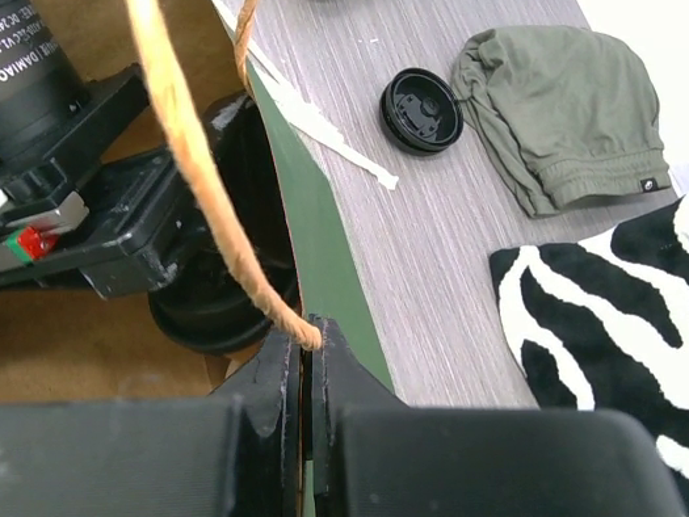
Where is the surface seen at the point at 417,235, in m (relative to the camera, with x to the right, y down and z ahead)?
(0.071, -0.022, 0.507)

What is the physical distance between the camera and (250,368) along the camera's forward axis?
10.0cm

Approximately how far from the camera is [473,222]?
0.538 metres

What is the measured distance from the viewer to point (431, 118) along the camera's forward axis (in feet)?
1.799

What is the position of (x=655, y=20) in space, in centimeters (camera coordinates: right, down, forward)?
(39.4, -30.2, 67.2)

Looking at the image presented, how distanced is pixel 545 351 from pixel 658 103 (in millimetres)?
357

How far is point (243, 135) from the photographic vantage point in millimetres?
189

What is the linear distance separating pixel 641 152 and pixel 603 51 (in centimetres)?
13.4

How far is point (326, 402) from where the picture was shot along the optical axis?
8.8 centimetres

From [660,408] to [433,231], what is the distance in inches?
9.54

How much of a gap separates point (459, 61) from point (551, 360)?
0.348 meters

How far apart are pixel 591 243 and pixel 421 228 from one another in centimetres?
16.4

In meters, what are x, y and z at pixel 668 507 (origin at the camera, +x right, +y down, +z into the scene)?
(0.020, 0.015, 0.031)

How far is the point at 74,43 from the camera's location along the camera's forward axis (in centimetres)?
17.9

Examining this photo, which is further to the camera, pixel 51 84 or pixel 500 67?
pixel 500 67

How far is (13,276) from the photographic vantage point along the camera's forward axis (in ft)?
0.430

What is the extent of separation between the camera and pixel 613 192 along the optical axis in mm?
573

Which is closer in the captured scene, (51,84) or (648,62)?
(51,84)

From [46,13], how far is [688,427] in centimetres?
49.1

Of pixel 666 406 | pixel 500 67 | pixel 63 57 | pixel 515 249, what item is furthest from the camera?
pixel 500 67

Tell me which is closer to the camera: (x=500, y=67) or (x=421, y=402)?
(x=421, y=402)

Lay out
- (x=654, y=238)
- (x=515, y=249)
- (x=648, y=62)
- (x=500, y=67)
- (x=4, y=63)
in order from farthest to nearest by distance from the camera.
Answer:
1. (x=648, y=62)
2. (x=500, y=67)
3. (x=515, y=249)
4. (x=654, y=238)
5. (x=4, y=63)

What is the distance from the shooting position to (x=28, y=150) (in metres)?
0.138
